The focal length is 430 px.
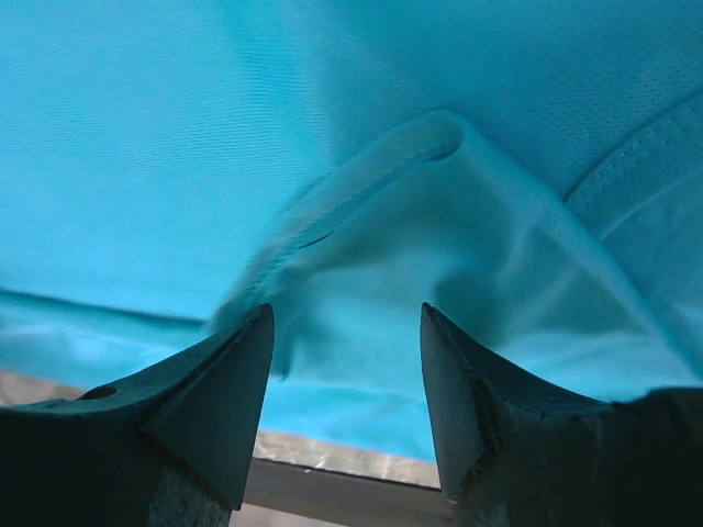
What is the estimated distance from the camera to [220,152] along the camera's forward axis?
0.439 ft

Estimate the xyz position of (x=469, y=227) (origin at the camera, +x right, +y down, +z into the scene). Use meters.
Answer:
(0.032, -0.010, 0.126)

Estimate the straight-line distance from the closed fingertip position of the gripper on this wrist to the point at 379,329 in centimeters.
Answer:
2.6

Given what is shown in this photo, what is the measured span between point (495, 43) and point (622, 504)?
0.288 feet

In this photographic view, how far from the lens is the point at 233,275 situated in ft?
0.585

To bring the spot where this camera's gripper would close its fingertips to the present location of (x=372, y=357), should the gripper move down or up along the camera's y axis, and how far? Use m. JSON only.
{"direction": "down", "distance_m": 0.022}

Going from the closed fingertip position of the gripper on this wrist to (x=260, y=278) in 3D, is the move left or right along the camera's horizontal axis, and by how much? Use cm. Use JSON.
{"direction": "left", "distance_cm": 3.1}

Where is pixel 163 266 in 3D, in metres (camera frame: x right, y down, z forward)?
(-0.087, 0.002, 0.190)

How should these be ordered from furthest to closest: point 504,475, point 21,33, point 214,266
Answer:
point 214,266 → point 21,33 → point 504,475

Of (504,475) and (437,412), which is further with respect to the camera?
(437,412)

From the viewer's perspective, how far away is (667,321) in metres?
0.130

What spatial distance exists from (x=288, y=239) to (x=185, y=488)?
0.085 m

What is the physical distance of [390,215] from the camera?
130mm

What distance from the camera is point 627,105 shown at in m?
0.093

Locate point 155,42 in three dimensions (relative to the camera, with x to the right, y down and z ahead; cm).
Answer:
(-5.5, -5.8, 11.4)

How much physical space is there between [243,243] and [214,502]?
93 millimetres

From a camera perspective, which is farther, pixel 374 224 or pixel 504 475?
pixel 374 224

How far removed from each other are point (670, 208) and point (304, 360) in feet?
0.470

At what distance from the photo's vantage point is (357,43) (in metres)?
0.100

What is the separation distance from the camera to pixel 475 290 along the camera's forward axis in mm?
141

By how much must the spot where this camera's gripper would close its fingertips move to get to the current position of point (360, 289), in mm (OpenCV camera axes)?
(6, -8, 8)

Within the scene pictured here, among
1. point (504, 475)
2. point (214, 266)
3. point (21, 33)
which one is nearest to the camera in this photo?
point (504, 475)

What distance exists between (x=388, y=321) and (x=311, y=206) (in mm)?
56

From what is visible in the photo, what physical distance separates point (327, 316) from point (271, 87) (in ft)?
0.295

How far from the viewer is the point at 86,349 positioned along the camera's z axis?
0.269 meters

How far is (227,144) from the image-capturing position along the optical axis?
0.131m

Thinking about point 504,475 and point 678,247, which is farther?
point 678,247
